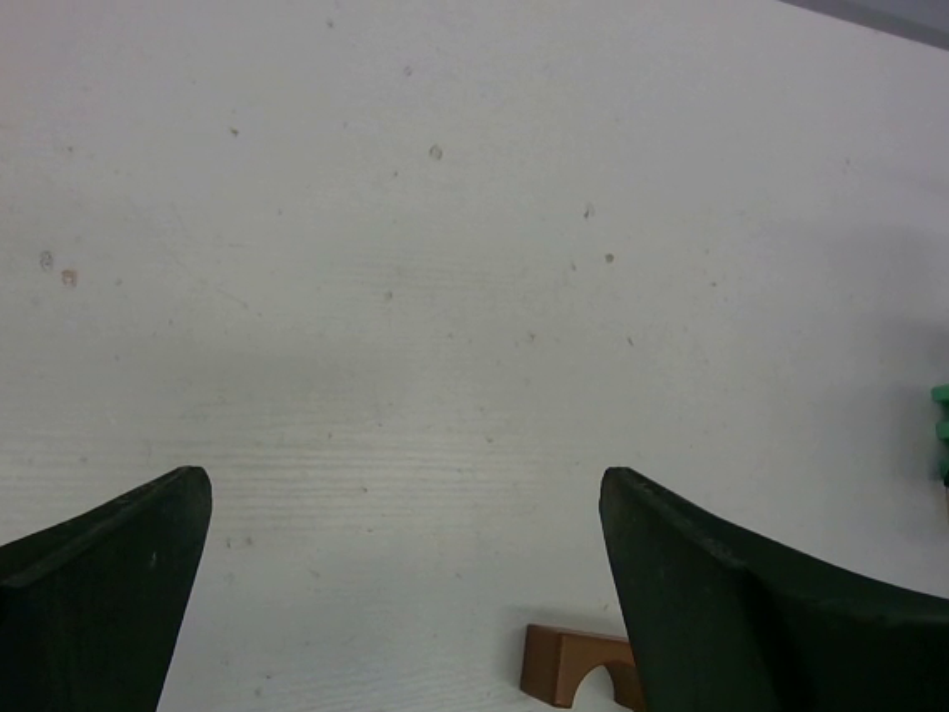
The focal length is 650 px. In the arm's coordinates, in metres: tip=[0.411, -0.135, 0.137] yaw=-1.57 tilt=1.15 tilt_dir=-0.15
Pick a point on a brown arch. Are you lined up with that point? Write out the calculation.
Brown arch: pixel (571, 662)
Spot straight below the gripper: (311, 550)
Offset right in the picture ≈ 0.106 m
Offset up in the picture ≈ -0.046 m
Picture right, in the arm's axes = (cos(yaw), sin(yaw)) = (cos(-1.57), sin(-1.57)) = (0.001, -1.000)
Picture up, in the arm's axes = (-sin(yaw), cos(yaw)) = (1.000, 0.001)
Move = offset right × picture right + offset up × picture up = 0.106 × (0.001, -1.000) + (-0.046) × (1.000, 0.001) = (-0.046, -0.106) m
New position = tip + move = (0.411, -0.135) + (-0.046, -0.106) = (0.365, -0.241) m
Length of the move = √((-0.046)² + (-0.106)²) = 0.116 m
Lined up (within 0.02 m)? 0.116 ≥ 0.02, so no
